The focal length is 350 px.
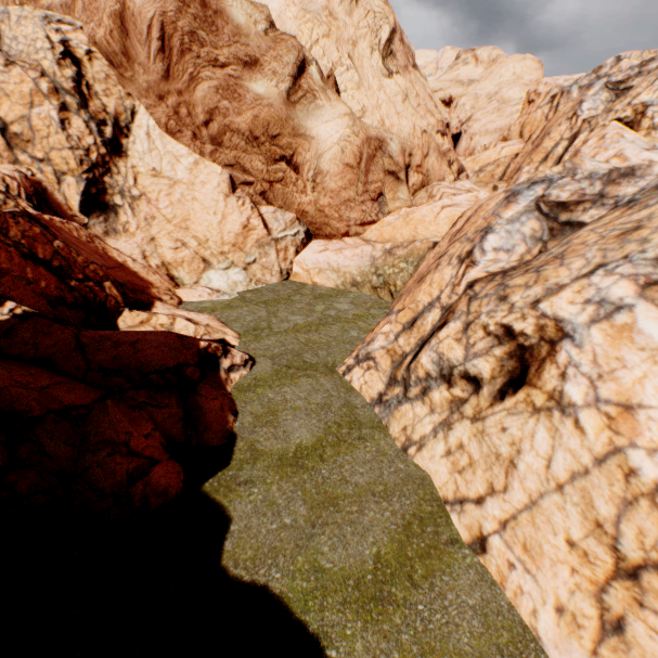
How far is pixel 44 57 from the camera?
15409 mm

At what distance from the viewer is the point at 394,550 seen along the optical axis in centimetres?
643

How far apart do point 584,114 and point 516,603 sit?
33594mm

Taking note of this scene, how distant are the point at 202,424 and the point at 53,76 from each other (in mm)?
17920

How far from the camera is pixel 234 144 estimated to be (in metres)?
18.6

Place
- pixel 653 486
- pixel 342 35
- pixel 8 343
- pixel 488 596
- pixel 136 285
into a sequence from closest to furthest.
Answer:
1. pixel 653 486
2. pixel 488 596
3. pixel 8 343
4. pixel 136 285
5. pixel 342 35

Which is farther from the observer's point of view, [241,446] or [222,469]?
[241,446]

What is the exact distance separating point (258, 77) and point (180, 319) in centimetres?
1411

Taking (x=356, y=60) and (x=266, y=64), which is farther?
(x=356, y=60)

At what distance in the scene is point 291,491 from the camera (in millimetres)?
7342

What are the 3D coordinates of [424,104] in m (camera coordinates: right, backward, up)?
(7.25, -26.14, 17.06)

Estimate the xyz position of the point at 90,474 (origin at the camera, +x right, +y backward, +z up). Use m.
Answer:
(-4.41, -6.49, -2.68)

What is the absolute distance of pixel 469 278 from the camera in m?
8.48

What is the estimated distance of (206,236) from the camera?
18.0 meters

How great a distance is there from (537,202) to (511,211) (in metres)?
0.63

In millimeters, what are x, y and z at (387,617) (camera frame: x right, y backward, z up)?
(920, -5477, -4527)

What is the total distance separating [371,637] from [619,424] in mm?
4888

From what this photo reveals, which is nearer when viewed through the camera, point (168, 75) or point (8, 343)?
point (8, 343)

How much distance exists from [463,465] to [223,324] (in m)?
10.0

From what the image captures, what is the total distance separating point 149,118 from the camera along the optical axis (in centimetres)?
1819

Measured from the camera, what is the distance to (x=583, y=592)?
5358mm

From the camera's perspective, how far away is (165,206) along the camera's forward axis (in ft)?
58.4

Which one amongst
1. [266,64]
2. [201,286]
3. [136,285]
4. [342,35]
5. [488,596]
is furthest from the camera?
[342,35]
